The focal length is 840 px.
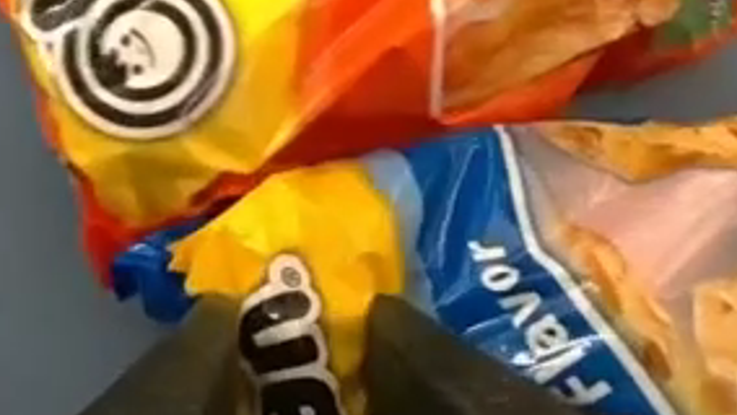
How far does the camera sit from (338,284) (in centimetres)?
9.5

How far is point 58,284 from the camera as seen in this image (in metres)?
0.117

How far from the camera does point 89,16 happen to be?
90 mm

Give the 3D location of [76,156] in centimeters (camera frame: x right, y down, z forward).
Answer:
(-3.3, -0.6, 9.0)

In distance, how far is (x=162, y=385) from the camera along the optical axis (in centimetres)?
7.7

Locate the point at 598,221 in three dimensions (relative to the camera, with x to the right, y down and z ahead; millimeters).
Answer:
(25, 2, 101)

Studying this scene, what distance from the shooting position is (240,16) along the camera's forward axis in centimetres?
9.3

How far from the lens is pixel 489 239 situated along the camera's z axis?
0.099 m

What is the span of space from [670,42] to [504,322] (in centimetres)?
4.7

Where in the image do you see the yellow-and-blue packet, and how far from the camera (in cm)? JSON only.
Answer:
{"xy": [289, 364], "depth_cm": 9.2}

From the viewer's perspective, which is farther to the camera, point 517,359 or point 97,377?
point 97,377

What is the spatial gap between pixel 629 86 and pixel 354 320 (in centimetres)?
7.2

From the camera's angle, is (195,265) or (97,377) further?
(97,377)

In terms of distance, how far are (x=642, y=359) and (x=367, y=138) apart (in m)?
0.038

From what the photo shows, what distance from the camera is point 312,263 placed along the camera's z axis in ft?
0.309

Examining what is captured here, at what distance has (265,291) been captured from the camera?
9.3 cm
